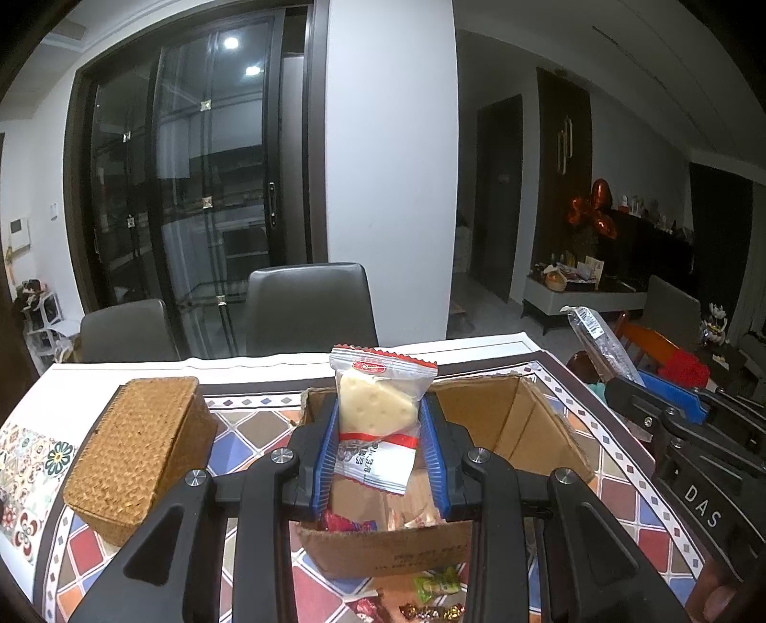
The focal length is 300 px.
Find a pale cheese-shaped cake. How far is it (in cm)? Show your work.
Position in the image: (373, 407)
Opposite edges: (339, 400), (417, 408)
Apparent size = √((417 - 339)² + (408 - 400)²) = 78 px
True size ≈ 3.1 cm
Depth = focal length × true size / apparent size = 300 × 3.1 / 78 = 11.9 cm
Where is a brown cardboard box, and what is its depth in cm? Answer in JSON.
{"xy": [506, 416], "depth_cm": 31.9}
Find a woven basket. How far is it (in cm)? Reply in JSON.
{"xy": [155, 431], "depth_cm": 27.3}
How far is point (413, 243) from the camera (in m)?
1.32
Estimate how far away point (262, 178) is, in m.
1.17
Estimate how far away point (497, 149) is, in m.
2.52
